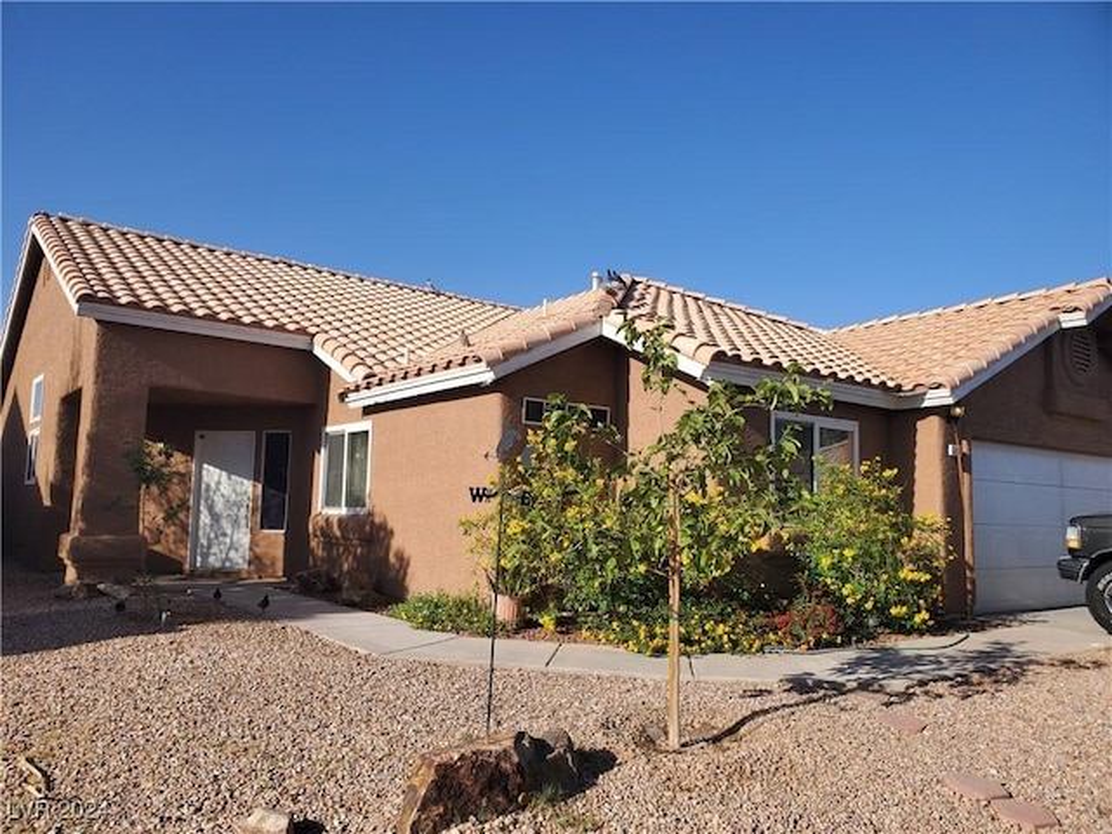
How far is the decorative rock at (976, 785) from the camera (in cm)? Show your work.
Endpoints: (942, 780), (1010, 795)
Physical size: about 39.5 cm
Size in the image = sqrt((1010 - 942)^2 + (795 - 780)^2) = 70 px
Focal length: about 830 px
Distance = focal length * physical size / size in the image = 830 * 39.5 / 70 = 468.4 cm
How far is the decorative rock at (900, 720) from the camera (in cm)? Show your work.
Endpoints: (880, 714), (924, 729)
Physical size: about 32.3 cm
Size in the image = sqrt((924 - 880)^2 + (729 - 714)^2) = 46 px
Distance = focal length * physical size / size in the image = 830 * 32.3 / 46 = 582.8 cm
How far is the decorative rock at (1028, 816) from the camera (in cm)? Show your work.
Endpoints: (990, 804), (1058, 822)
Physical size: about 37.6 cm
Size in the image = sqrt((1058 - 990)^2 + (822 - 804)^2) = 70 px
Distance = focal length * physical size / size in the image = 830 * 37.6 / 70 = 445.8 cm
